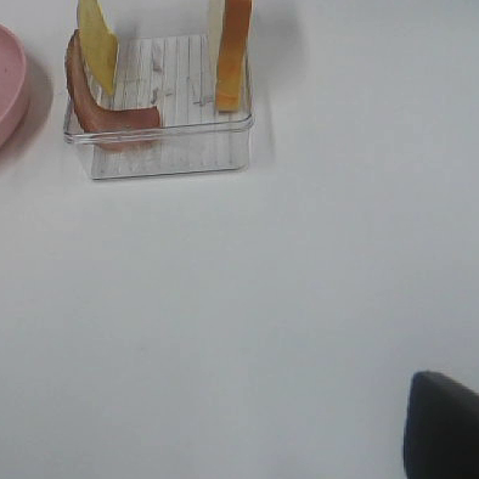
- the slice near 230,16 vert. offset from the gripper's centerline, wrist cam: Up: 0.084 m
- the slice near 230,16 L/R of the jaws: Right
